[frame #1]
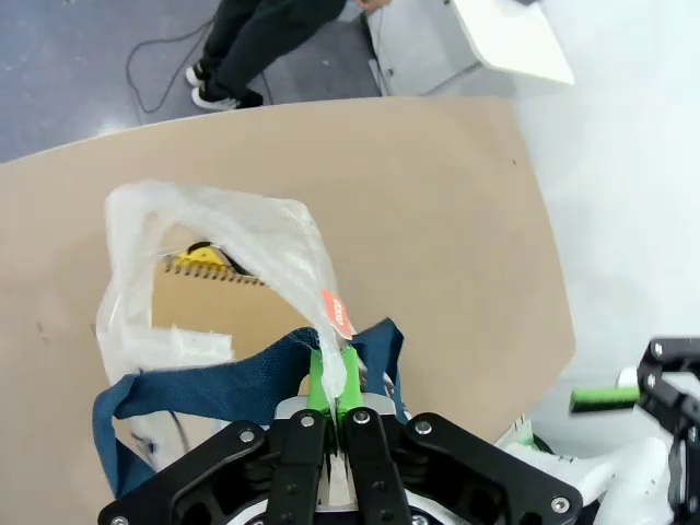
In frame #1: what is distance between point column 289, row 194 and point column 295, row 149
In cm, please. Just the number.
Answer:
6.0
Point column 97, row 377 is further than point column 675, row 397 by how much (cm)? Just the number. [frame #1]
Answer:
18.0
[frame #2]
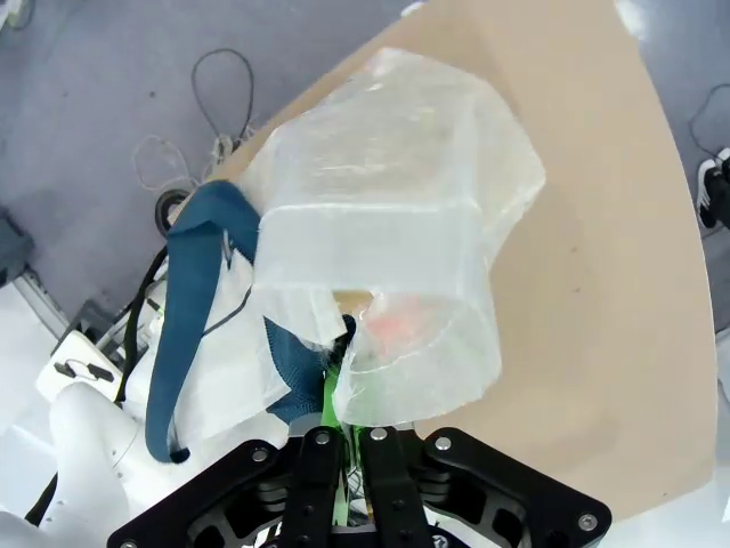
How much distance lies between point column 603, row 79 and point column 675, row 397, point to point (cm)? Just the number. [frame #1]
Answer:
125.8
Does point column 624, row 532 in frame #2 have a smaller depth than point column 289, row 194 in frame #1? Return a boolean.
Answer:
false
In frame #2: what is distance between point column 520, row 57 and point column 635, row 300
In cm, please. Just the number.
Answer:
34.6
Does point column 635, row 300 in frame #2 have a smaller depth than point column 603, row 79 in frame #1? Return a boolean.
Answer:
true
